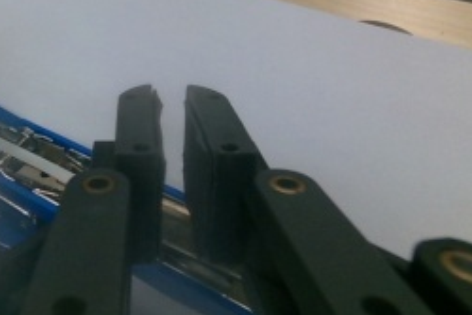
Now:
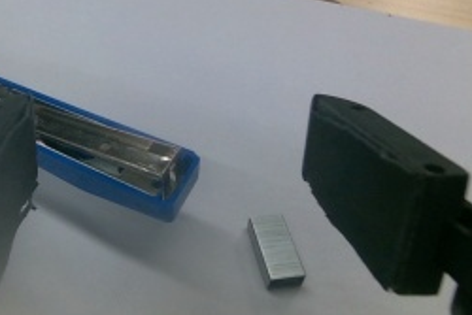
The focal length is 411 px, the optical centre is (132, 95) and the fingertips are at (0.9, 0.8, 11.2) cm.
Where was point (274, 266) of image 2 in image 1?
out of view
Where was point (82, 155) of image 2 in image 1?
[177, 260]
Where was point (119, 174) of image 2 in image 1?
[228, 289]
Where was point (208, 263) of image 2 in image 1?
out of view
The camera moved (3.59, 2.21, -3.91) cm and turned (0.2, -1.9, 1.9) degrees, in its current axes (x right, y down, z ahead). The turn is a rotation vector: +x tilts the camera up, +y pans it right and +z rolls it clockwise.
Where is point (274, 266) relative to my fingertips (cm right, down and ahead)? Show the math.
Match in image 1: out of view, so can't triangulate
Depth ≈ 14.1 cm
Right of the camera = (x − centre x) × depth / focal length = (274 − 132) × 14.1 / 411 = 4.9 cm
Down from the camera = (y − centre y) × depth / focal length = (266 − 95) × 14.1 / 411 = 5.9 cm
Offset = (right, down, depth) − fingertips = (4.9, 5.9, 14.1) − (0.9, 0.8, 11.2) = (4.0, 5.1, 2.9) cm
Between the fingers? no
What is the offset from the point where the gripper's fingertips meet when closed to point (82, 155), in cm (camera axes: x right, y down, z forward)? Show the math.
Match in image 1: (177, 260)
Lens distortion: small
Corrected for the turn = (177, 260) rotated by (-0.2, 1.9, -1.9) degrees = (196, 261)
Disparity in x = 196 − 82 = 114 px
Pixels from centre = 196 − 132 = 64 px
Depth = (focal length × move right − pixels from centre × move ahead) / disparity = (411 × 3.59 − 64 × (-3.91)) / 114 = (1475.49 − (-250.24)) / 114 = 1725.73 / 114 = 15.1 cm
Right of the camera = (x − centre x) × depth / focal length = (82 − 132) × 15.1 / 411 = -1.8 cm
Down from the camera = (y − centre y) × depth / focal length = (155 − 95) × 15.1 / 411 = 2.2 cm
Offset = (right, down, depth) − fingertips = (-1.8, 2.2, 15.1) − (0.9, 0.8, 11.2) = (-2.7, 1.4, 3.9) cm
Between the fingers? no
